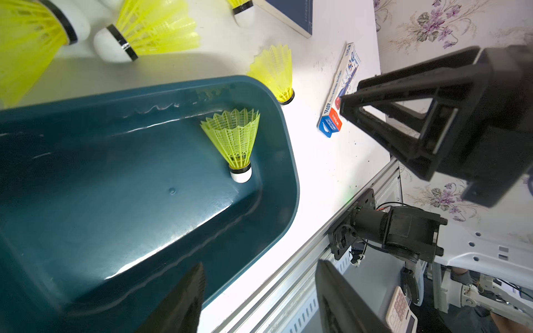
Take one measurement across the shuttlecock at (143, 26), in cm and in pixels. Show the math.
Real size ≈ 7.5 cm
Edge pixels: (94, 37), (190, 17)
Size in pixels = √((190 - 94)² + (37 - 17)²) = 98 px
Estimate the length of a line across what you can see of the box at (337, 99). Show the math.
Real size ≈ 19.3 cm
Edge pixels: (326, 135), (353, 47)
Size in pixels = √((353 - 326)² + (135 - 47)²) = 92 px
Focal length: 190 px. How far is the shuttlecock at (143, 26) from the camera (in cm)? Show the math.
Depth = focal length · real size / size in pixels = 190 · 7.5 / 98 = 14.5 cm
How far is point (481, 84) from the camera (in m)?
0.09
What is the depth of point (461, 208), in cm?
53.7
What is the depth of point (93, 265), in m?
0.16
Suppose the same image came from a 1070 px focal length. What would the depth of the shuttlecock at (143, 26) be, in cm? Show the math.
Depth = focal length · real size / size in pixels = 1070 · 7.5 / 98 = 81.9 cm
